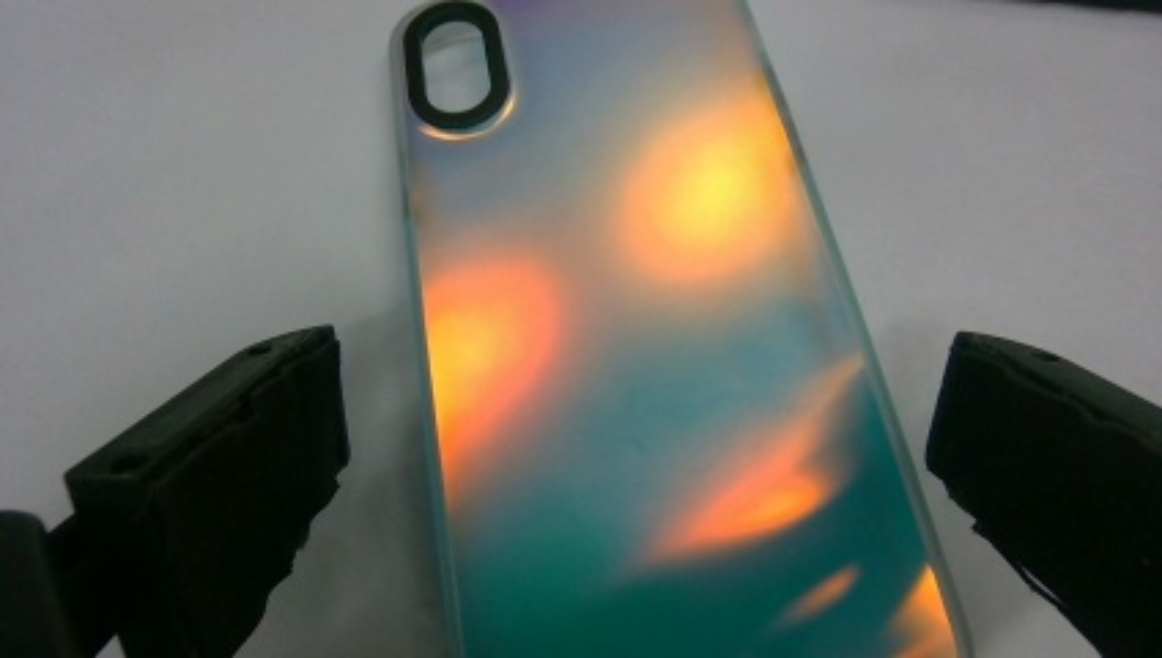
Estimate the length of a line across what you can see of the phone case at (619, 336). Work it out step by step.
Physical size ≈ 7.8 cm
Edge pixels: (429, 356), (857, 313)
Size in the image = √((857 - 429)² + (356 - 313)²) = 430 px
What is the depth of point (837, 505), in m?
0.09
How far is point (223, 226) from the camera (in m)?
0.12
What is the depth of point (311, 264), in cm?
11.5
